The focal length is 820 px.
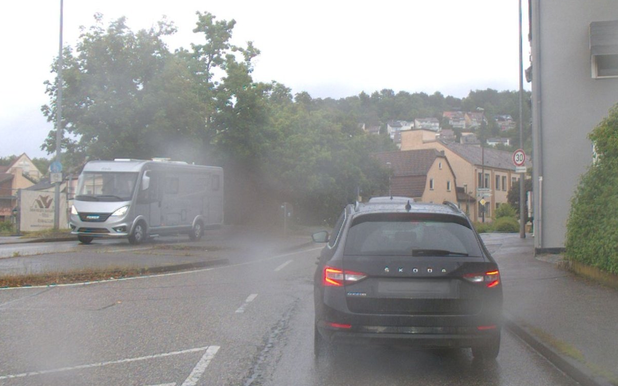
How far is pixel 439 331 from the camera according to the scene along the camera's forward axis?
21.8 ft

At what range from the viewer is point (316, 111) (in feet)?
219

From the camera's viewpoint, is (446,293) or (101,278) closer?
(446,293)

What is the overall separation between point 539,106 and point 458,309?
1485 centimetres

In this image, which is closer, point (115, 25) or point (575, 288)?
point (575, 288)

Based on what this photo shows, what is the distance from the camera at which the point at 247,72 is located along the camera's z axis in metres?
43.6

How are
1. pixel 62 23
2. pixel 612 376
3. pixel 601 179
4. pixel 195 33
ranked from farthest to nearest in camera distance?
pixel 195 33, pixel 62 23, pixel 601 179, pixel 612 376

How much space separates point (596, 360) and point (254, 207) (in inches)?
1461

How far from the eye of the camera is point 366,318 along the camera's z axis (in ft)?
21.8

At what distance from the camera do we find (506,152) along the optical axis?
29.8m

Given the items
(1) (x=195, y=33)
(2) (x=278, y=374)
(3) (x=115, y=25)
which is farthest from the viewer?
(1) (x=195, y=33)

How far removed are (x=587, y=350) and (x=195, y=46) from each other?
117 feet

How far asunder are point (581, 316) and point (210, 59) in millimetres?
34678

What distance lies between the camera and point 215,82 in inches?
1635

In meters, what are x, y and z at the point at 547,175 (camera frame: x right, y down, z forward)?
(5.94, -0.42, 20.31)

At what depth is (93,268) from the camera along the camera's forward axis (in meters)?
14.7

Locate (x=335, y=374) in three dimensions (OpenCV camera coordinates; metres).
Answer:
(0.22, 1.40, 6.69)

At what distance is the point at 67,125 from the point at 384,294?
27038 millimetres

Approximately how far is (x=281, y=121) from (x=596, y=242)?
36468 millimetres

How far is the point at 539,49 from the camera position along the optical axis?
2046 cm

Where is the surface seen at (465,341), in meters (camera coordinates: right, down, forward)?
(1.27, 1.16, 6.66)

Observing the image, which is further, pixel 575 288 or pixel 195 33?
pixel 195 33

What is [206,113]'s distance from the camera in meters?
34.8
